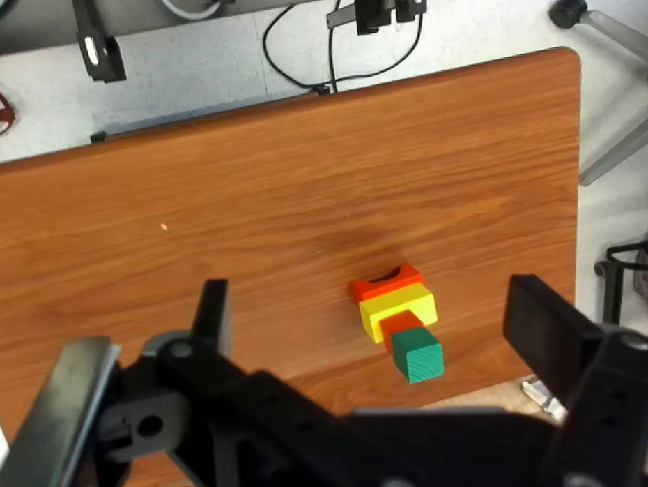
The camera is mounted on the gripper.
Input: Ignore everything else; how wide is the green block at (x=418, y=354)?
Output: About 0.041 meters, judging by the image.
